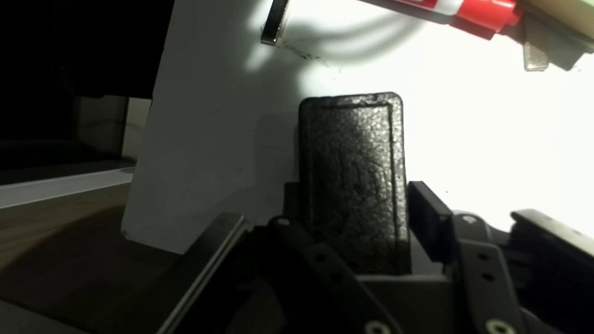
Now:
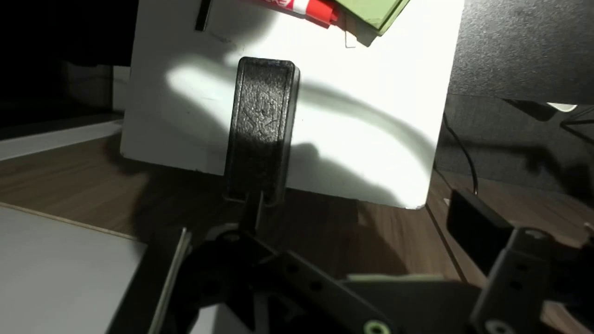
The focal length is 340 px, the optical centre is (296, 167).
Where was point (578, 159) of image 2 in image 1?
out of view
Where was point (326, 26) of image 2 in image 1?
[489, 35]
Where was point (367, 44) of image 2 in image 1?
[567, 66]
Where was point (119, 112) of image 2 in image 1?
[129, 159]
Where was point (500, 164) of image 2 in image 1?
hidden
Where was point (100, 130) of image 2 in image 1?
[105, 178]
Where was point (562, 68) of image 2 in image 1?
out of view
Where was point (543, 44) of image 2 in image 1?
out of view
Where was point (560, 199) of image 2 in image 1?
out of view
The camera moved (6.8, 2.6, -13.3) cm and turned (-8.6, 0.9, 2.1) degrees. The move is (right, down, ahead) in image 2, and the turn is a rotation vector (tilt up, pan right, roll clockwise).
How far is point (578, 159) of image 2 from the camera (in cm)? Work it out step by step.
Match in image 1: out of view, so can't triangulate
Estimated depth ~ 113.6 cm
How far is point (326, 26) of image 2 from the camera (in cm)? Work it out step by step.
Match in image 1: (489, 35)
Lens distortion: small
Corrected for the turn = (489, 35) rotated by (8.6, -0.9, -2.1) degrees = (490, -34)
Parallax in x = 490 - 326 = 164 px
Pixels from centre = 490 - 296 = 194 px
Depth = (focal length * move right - pixels from centre * move ahead) / parallax = (340 * 6.8 - 194 * (-13.3)) / 164 = (2312 - (-2580.2)) / 164 = 4892.2 / 164 = 29.8 cm
